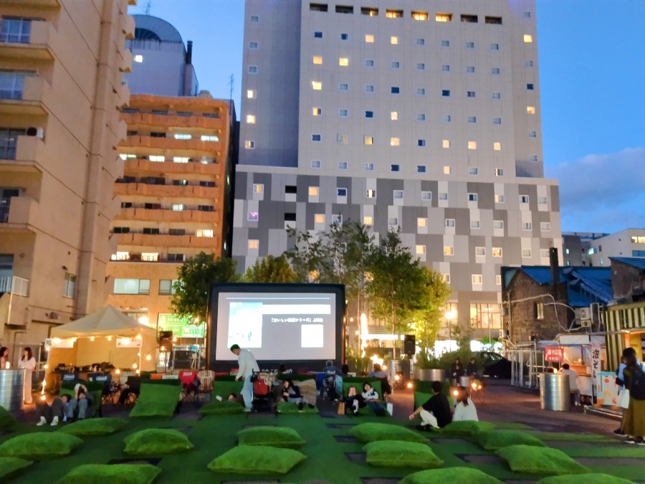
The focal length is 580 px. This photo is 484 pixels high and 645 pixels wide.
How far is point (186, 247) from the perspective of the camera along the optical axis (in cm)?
4784

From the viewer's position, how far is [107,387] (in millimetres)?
16319

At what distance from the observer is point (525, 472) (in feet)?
25.7

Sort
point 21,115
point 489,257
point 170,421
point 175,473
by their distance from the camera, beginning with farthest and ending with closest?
point 489,257
point 21,115
point 170,421
point 175,473

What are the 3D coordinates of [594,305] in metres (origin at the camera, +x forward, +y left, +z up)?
(25.97, -12.36, -2.90)

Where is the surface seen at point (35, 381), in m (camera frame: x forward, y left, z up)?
(20.37, 9.94, -4.85)

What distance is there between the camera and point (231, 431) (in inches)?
441

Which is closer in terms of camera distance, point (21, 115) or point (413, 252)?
point (21, 115)

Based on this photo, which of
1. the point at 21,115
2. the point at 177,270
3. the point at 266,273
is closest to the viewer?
the point at 21,115

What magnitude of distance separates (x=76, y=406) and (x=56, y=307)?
1357 centimetres

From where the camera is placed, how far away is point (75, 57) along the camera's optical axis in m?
26.6

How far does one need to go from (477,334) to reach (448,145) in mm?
18410

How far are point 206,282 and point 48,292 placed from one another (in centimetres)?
1525

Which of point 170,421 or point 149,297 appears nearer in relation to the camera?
point 170,421

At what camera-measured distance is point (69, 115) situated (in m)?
25.9

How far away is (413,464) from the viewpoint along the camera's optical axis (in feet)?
26.6

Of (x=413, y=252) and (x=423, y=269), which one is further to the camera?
(x=413, y=252)

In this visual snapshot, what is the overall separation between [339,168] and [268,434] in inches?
1809

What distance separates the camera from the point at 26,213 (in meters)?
22.1

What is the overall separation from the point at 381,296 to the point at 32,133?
18016 millimetres

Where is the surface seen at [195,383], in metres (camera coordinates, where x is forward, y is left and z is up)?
(17.24, 3.76, -4.18)

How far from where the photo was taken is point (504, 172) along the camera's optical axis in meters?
56.0

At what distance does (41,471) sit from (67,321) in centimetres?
1954
